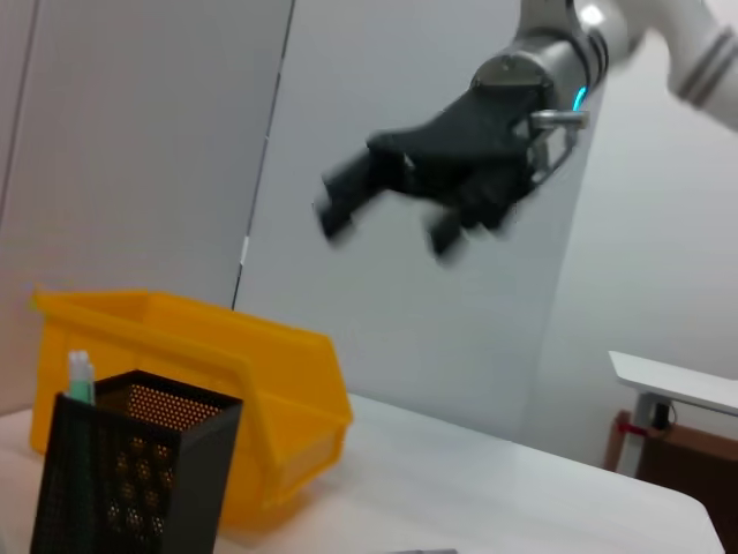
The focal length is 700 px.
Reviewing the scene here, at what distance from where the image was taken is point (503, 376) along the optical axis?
857mm

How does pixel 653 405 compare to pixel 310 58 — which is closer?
pixel 310 58

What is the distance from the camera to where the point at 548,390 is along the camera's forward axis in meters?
2.802

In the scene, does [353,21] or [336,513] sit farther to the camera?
[353,21]

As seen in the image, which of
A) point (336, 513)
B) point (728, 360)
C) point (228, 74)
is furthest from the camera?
point (728, 360)

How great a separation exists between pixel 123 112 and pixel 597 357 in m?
2.407

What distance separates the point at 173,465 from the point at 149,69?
1.515 ft

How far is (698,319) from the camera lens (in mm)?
2629

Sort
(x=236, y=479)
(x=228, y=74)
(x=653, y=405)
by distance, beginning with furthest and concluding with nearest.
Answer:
(x=653, y=405), (x=228, y=74), (x=236, y=479)

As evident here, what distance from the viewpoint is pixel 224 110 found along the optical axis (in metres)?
0.817

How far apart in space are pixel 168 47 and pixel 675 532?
2.180 feet

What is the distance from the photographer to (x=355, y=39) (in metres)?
0.883

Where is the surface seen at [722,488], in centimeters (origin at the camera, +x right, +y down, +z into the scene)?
(117.7, 68.1, 231.2)

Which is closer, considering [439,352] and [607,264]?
[439,352]

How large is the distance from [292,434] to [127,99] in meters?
0.346

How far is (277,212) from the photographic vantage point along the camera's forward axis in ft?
3.027

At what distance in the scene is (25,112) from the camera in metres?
0.555

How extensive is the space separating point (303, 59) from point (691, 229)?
7.069 ft

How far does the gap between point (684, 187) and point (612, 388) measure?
799 millimetres

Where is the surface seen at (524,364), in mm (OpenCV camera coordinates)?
(197, 101, 850)

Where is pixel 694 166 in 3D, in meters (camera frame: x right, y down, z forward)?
(1.226, -0.418, 2.610)

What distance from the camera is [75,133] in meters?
0.608

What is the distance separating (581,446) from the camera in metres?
2.785
